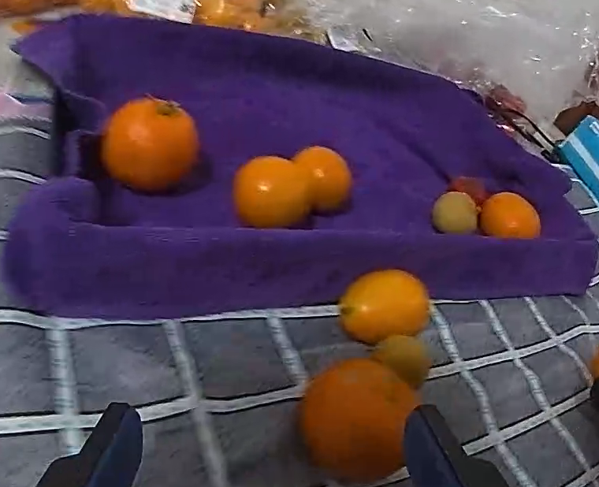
- the surface at 196,27 z distance from camera (centimeters): 29.9
- the surface at 200,395 camera depth (centimeters): 15.2
- the surface at 207,37 distance to camera (centimeters): 30.4
- the surface at 74,65–the surface at 484,269 distance (centimeters): 23.4
